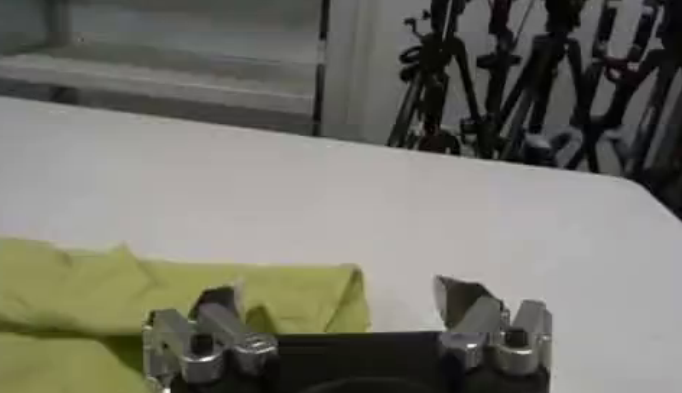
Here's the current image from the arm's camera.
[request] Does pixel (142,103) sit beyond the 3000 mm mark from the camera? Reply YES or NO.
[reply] NO.
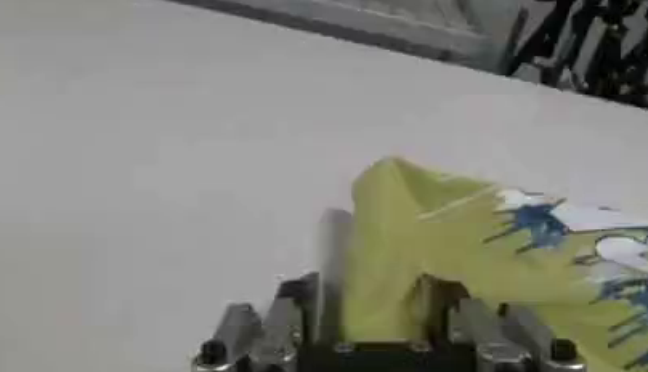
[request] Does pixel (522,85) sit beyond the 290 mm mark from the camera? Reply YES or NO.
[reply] YES.
